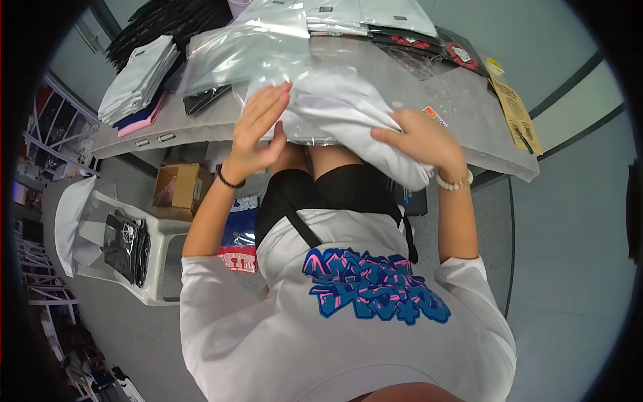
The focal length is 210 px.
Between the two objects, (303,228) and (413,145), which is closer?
(413,145)

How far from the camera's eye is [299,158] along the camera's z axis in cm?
56.5

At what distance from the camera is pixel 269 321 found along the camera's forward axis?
179 millimetres

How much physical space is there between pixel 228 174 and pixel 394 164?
24.3 centimetres

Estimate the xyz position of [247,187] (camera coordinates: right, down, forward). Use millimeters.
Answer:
(-436, -126, 1046)

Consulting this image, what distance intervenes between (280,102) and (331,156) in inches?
13.93

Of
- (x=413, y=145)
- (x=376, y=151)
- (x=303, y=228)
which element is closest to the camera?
(x=413, y=145)

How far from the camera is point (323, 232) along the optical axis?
40.6 cm

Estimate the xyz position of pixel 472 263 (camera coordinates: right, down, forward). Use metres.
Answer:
(0.236, 0.086, 0.269)

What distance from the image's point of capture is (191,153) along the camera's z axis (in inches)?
40.99

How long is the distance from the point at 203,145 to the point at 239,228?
0.627 metres

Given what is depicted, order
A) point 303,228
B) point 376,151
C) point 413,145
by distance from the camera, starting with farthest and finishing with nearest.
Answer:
point 303,228, point 376,151, point 413,145

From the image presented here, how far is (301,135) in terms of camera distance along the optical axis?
0.381 meters

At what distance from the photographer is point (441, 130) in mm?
210

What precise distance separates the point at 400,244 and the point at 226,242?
0.817m

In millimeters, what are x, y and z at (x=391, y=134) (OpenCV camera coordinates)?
(83, -101, 248)

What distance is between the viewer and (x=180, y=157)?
0.996 metres

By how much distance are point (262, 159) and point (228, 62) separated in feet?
1.171

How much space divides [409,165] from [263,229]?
0.379 m

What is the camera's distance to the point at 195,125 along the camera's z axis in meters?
0.403

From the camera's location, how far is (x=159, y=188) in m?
0.879

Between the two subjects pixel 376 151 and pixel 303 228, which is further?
pixel 303 228
